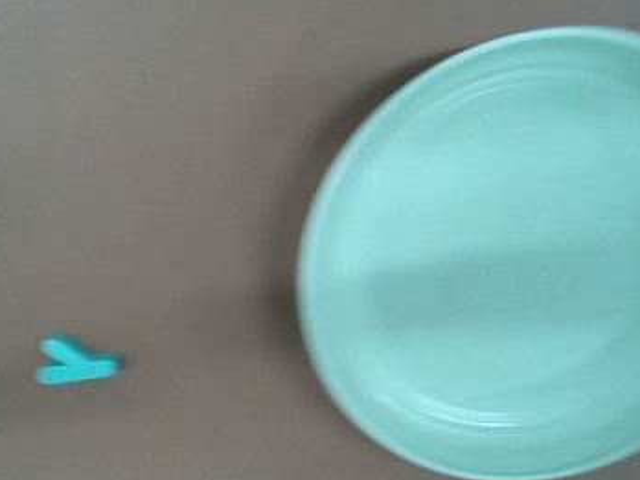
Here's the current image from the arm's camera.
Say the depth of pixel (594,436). The estimated depth of pixel (594,436) from the camera is 0.34 m.
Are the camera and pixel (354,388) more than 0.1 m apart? yes
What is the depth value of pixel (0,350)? The photo places pixel (0,350) at a depth of 0.31 m.
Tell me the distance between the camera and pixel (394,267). The depth of pixel (394,267) is 0.31 m.
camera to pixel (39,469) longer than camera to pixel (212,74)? yes
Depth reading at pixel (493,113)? The camera sees pixel (493,113) at a depth of 0.29 m.
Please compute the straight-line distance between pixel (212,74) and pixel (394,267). The actual distance between pixel (212,74) and pixel (394,267) is close to 0.11 m.
